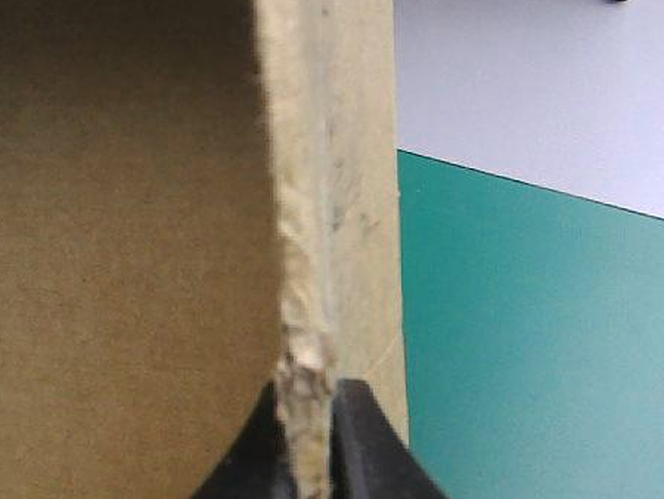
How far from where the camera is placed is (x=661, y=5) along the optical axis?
6.790 ft

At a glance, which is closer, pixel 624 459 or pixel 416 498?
pixel 416 498

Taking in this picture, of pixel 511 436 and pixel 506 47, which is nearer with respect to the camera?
pixel 511 436

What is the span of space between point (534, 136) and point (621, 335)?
4.588ft

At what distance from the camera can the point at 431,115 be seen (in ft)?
6.540

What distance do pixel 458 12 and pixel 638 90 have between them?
63.2cm

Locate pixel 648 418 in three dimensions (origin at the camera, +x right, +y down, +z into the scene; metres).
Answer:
(0.209, 0.112, 0.494)

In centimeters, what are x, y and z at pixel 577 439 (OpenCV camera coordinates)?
(16.3, 12.6, 49.6)

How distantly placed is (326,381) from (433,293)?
50.2cm

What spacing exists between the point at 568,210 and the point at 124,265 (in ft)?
1.518

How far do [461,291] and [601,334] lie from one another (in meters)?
0.108

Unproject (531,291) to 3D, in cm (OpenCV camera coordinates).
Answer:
(15.5, 3.3, 57.4)

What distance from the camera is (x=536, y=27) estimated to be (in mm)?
2129

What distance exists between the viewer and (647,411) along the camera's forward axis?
497 mm

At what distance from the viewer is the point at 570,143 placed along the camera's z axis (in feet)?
5.950

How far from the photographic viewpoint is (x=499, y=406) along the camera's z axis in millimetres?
522

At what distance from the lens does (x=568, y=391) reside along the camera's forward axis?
51.7 centimetres

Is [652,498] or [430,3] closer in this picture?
[652,498]

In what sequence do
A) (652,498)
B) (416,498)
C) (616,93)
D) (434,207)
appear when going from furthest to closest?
(616,93) > (434,207) > (652,498) > (416,498)

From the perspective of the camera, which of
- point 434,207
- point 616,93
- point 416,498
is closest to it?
point 416,498

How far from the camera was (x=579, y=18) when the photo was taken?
2113mm

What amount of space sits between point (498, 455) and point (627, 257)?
0.191 m

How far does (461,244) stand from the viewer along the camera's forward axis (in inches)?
24.30
